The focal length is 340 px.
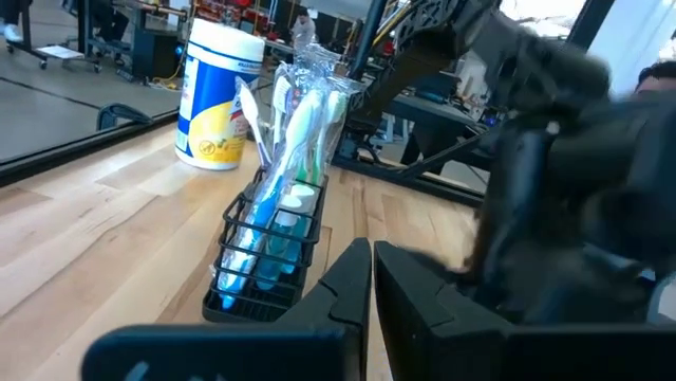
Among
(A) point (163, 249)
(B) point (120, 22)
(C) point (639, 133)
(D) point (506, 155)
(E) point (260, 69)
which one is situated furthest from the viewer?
(B) point (120, 22)

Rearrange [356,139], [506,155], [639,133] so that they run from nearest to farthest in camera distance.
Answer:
[639,133]
[506,155]
[356,139]

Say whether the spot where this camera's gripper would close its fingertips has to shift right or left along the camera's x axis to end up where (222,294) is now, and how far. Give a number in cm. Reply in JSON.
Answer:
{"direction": "left", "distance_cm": 10.5}

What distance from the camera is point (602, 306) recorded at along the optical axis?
0.191 m

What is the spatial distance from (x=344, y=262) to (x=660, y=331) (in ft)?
0.200

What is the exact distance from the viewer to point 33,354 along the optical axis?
220mm

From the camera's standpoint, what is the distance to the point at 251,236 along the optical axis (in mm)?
259

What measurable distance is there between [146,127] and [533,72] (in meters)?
0.564

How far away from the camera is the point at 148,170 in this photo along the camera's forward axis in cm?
45.4

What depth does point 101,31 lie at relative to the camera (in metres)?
3.149

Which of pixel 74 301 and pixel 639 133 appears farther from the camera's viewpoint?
pixel 74 301

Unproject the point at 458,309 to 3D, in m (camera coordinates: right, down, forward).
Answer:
(0.022, 0.022, 0.063)

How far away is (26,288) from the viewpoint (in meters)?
0.257

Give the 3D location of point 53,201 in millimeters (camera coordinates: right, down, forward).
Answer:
(-294, 8, 346)

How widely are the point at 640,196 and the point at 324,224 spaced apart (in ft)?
1.143

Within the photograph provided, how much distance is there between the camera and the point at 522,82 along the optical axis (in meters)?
0.245

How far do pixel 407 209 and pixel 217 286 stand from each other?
40.3 centimetres

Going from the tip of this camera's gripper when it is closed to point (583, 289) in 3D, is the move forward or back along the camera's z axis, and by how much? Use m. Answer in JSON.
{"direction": "forward", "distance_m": 0.083}

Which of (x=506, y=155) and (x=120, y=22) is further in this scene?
(x=120, y=22)

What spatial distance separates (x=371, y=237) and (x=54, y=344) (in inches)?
13.73

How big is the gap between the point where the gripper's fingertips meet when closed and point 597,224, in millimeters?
168

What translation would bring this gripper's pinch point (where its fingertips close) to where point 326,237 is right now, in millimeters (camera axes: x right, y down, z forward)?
(-28, 38, 338)

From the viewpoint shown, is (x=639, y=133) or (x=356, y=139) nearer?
(x=639, y=133)

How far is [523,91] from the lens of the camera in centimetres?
24.3

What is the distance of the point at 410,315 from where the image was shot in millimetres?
70

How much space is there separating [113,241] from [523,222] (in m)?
0.356

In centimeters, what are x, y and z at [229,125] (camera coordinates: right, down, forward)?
(-16.2, -9.9, 49.9)
